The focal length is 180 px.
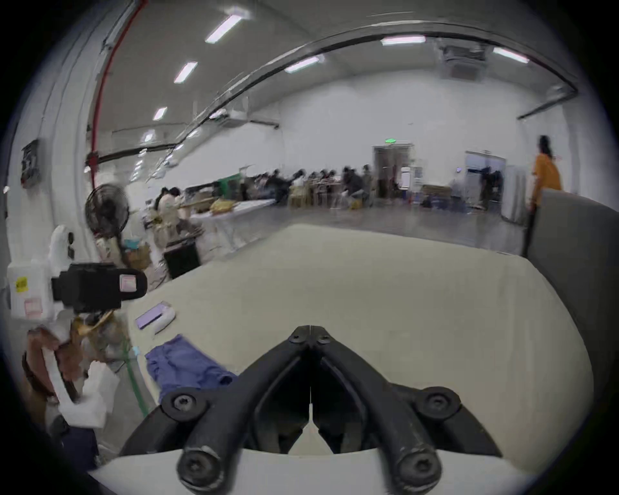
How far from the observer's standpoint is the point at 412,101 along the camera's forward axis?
14.425 feet

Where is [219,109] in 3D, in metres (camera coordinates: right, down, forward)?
(-2.890, -4.423, 4.288)

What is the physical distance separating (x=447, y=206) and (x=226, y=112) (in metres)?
7.885

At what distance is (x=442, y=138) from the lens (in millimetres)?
4415

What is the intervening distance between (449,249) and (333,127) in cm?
732.3

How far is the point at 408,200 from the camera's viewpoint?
5.792 m

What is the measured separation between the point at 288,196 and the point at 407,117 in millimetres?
5198

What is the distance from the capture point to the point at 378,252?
3.200ft

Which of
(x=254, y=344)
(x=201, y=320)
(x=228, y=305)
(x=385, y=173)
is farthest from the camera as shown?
(x=385, y=173)

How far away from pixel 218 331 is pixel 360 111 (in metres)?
7.797

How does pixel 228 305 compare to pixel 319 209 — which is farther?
pixel 319 209

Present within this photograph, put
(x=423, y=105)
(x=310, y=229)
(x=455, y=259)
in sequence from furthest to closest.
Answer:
(x=423, y=105) > (x=310, y=229) > (x=455, y=259)

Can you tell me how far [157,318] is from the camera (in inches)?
19.58

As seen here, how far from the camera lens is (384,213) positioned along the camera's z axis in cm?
432.8

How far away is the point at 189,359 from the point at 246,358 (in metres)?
0.153

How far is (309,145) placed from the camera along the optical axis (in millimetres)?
7218

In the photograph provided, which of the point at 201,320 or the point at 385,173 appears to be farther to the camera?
the point at 385,173

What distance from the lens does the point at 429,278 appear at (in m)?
0.675

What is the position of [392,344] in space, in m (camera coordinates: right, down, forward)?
(0.222, 0.258, 0.415)

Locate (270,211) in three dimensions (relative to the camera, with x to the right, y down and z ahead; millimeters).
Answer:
(-1177, -1085, 5408)

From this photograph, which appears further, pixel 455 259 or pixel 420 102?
pixel 420 102

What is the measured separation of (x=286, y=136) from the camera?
300.24 inches

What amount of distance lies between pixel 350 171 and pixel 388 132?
2894 mm
